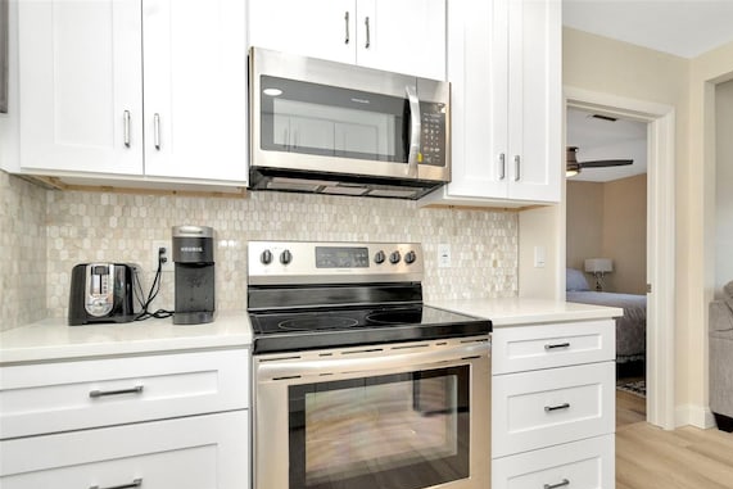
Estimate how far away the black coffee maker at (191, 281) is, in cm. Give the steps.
Endpoints: (193, 225), (194, 324)
True span ≈ 37.2 cm
Apparent span = √((194 − 193)² + (324 − 225)²) = 99 px
Focal length ≈ 440 px
Depth = focal length × true span / apparent span = 440 × 37.2 / 99 = 165.3 cm
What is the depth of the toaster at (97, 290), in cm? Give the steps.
Endpoints: (69, 293), (134, 293)
True span ≈ 21.9 cm
Apparent span = 134 − 69 = 65 px
Depth = focal length × true span / apparent span = 440 × 21.9 / 65 = 148.2 cm
